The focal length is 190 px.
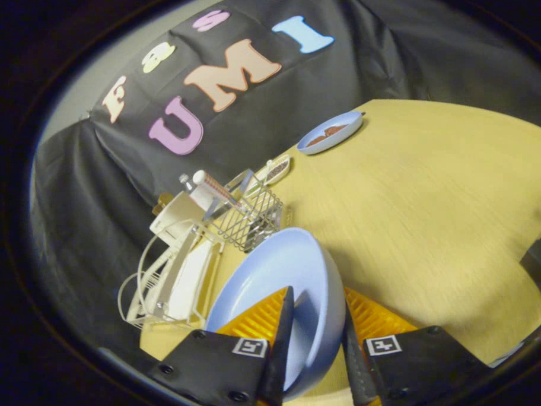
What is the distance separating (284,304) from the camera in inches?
4.48

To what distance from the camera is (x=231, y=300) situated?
0.716ft

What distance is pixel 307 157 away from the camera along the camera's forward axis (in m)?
0.481

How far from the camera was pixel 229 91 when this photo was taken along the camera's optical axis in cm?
73.7

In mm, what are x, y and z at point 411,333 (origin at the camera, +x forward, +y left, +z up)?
(49, -58, -67)

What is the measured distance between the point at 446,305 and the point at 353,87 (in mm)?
863

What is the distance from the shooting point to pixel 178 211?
626 millimetres

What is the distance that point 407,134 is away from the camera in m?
0.275

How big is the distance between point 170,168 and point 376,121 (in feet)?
3.355

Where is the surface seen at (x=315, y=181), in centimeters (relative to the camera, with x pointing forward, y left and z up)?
(36.7, -8.6, 4.9)

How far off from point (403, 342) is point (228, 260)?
1.140ft

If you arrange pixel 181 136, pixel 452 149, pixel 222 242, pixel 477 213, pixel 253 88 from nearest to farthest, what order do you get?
pixel 477 213, pixel 452 149, pixel 222 242, pixel 253 88, pixel 181 136

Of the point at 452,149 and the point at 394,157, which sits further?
the point at 394,157

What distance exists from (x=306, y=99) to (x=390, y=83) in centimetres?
37.5

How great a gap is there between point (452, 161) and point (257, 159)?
2.757 ft

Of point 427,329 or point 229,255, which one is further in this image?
point 229,255

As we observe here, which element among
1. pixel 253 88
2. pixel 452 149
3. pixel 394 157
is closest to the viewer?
pixel 452 149

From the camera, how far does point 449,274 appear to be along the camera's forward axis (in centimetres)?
9.3

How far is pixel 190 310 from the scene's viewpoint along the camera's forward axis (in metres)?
0.263

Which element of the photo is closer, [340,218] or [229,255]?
[340,218]

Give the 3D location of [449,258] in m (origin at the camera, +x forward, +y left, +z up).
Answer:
(0.102, -0.143, -0.052)

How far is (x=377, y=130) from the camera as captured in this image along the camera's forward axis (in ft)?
1.163

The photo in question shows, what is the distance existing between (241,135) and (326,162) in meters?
0.594
